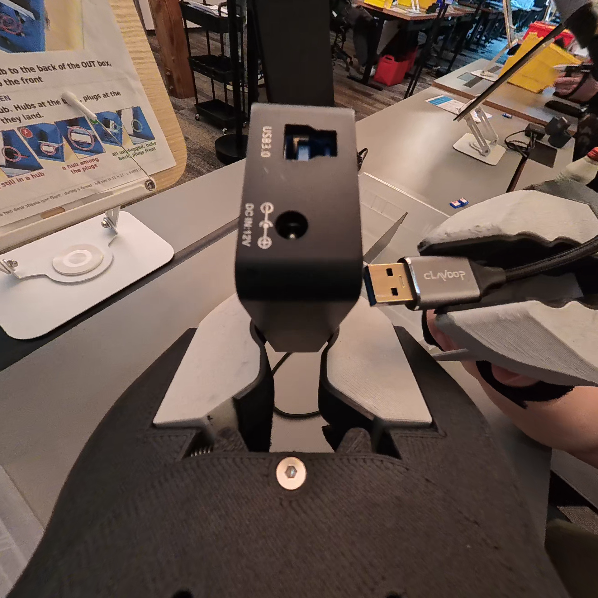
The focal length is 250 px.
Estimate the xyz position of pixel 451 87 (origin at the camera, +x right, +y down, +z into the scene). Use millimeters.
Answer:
(846, -1176, 1396)

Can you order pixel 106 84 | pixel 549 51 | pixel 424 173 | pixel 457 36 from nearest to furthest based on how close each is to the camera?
pixel 106 84
pixel 424 173
pixel 549 51
pixel 457 36

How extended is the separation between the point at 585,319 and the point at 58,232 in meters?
0.589

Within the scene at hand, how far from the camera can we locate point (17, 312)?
32.2cm

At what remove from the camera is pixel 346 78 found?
3586mm

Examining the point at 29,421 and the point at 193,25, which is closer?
the point at 29,421

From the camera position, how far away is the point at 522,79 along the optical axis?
1566mm

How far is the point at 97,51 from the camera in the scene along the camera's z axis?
23.9 centimetres

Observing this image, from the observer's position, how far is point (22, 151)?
22.3 cm

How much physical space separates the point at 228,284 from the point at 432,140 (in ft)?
3.348

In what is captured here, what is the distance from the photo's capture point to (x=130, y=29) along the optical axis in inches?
9.98

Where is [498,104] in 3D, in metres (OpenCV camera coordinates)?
(1.051, -1.024, 1.324)

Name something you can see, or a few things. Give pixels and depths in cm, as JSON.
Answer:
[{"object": "usb plug", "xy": [420, 281], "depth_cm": 7.2}, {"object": "black hub", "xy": [299, 227], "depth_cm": 5.1}]

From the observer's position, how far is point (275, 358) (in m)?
0.343

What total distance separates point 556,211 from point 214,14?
2.429 metres

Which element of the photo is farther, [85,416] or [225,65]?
[225,65]

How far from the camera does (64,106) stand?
0.235m

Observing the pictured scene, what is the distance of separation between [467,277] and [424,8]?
17.535 feet
